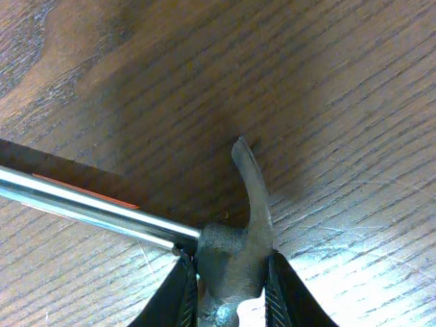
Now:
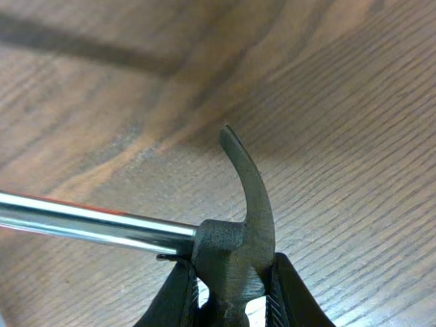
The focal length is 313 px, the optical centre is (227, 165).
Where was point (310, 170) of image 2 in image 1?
[375, 130]
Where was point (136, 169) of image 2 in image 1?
[47, 122]
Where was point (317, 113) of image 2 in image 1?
[402, 15]
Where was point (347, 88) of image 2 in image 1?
out of view
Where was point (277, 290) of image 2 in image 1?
on the gripper
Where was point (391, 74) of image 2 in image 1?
out of view
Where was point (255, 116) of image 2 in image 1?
[277, 18]
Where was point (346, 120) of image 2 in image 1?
out of view
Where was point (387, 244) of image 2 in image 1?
out of view
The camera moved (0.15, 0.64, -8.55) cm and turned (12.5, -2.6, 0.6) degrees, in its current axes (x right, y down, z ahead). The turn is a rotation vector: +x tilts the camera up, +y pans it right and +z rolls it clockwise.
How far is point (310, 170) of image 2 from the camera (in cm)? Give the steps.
Same point in image 1: (375, 130)
Lens distortion: small
Corrected for the turn = (375, 130) rotated by (-12.5, 2.6, -0.6) degrees = (393, 197)
Shift in x = 393 − 310 = 83 px
Pixels from centre = 393 − 227 = 166 px
Depth = (focal length × move right − pixels from centre × move ahead) ÷ shift = (313 × 0.15 − 166 × (-8.55)) ÷ 83 = (46.95 − (-1419.3)) ÷ 83 = 1466.25 ÷ 83 = 17.7 cm
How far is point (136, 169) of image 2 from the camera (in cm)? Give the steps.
Same point in image 1: (47, 122)
Lens distortion: small
Corrected for the turn = (47, 122) rotated by (-12.5, 2.6, -0.6) degrees = (66, 193)
Shift in x = 66 − 136 = -70 px
Pixels from centre = 66 − 227 = -161 px
Depth = (focal length × move right − pixels from centre × move ahead) ÷ shift = (313 × 0.15 − (-161) × (-8.55)) ÷ (-70) = (46.95 − 1376.55) ÷ (-70) = -1329.6 ÷ (-70) = 19.0 cm
